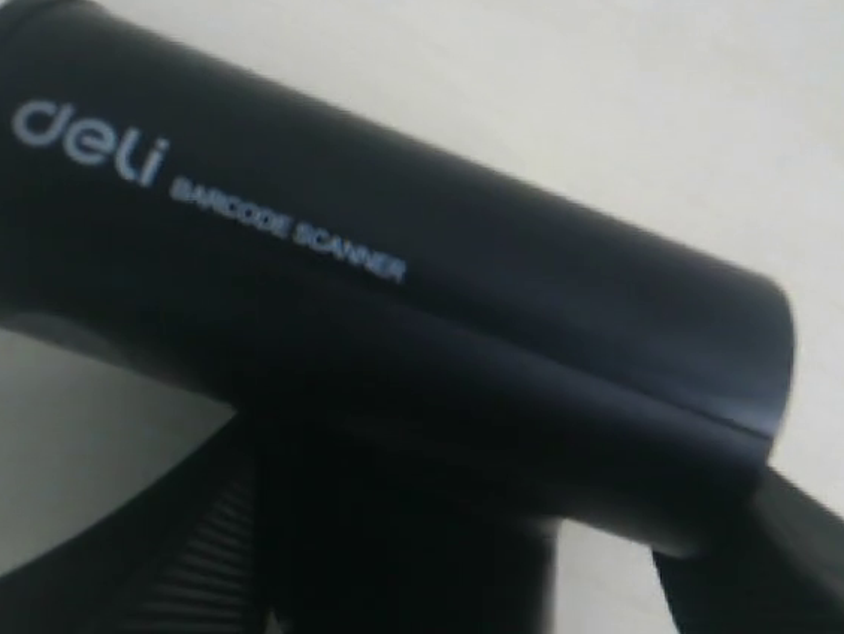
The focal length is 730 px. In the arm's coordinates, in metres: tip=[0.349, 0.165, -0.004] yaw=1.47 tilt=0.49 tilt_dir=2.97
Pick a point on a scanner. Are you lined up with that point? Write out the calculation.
Scanner: pixel (368, 305)
Where the gripper would land: (465, 443)
Error right in the picture ≈ -0.013 m
Error up in the picture ≈ 0.021 m
Picture right, in the arm's axes = (cos(yaw), sin(yaw)) = (cos(1.47), sin(1.47)) = (0.101, 0.995)
Picture up, in the arm's axes = (-sin(yaw), cos(yaw)) = (-0.995, 0.101)
Move = error right × picture right + error up × picture up = -0.013 × (0.101, 0.995) + 0.021 × (-0.995, 0.101) = (-0.022, -0.011) m
Target = tip + move = (0.349, 0.165) + (-0.022, -0.011) = (0.327, 0.154) m
Distance to move = √((-0.022)² + (-0.011)²) = 0.025 m
Lined up (within 0.02 m)? 0.025 ≥ 0.02, so no
